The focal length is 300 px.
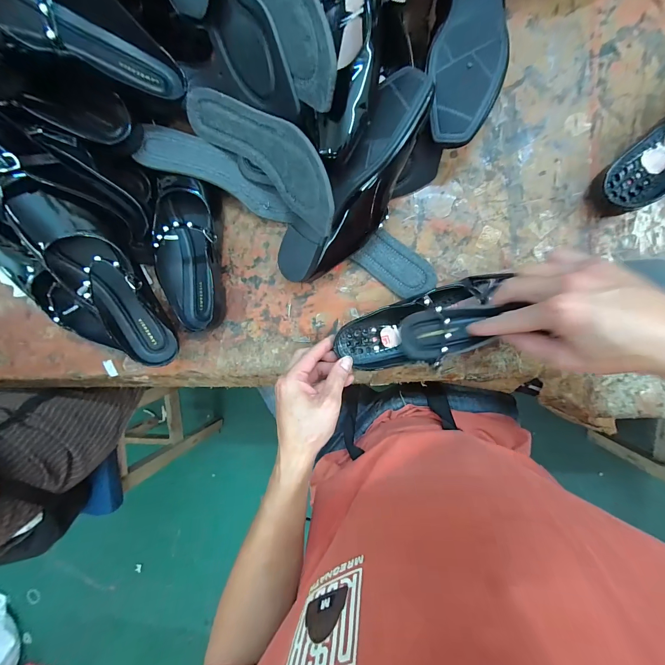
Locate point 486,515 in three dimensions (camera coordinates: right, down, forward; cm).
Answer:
(12.2, 14.5, 24.0)

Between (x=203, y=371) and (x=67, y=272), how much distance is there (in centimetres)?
19.5

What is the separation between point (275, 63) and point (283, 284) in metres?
0.227

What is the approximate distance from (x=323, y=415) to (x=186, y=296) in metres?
0.248

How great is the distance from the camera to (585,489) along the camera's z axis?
3.515 ft

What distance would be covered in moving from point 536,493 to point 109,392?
71.3cm

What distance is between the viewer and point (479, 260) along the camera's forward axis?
0.370 m

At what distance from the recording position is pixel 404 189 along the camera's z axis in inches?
14.71

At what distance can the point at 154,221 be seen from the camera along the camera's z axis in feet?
1.258

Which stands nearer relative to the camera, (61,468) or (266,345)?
(266,345)

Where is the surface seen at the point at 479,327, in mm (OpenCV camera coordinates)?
(148, -5, 306)

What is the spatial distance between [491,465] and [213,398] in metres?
1.156

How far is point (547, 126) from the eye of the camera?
0.345 metres

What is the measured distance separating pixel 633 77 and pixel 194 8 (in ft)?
1.518

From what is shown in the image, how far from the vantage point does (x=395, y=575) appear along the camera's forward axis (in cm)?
22.0

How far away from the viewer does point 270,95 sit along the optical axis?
31.7 cm

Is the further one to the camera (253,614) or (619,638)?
(253,614)

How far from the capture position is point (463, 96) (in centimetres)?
31.1

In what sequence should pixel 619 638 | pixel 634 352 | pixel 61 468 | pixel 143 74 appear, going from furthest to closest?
pixel 61 468 → pixel 143 74 → pixel 634 352 → pixel 619 638

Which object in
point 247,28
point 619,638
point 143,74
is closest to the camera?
point 619,638

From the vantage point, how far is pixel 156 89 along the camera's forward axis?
0.350m

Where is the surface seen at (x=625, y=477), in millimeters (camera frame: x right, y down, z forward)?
(946, 469, 984)

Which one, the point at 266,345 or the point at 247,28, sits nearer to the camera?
the point at 247,28
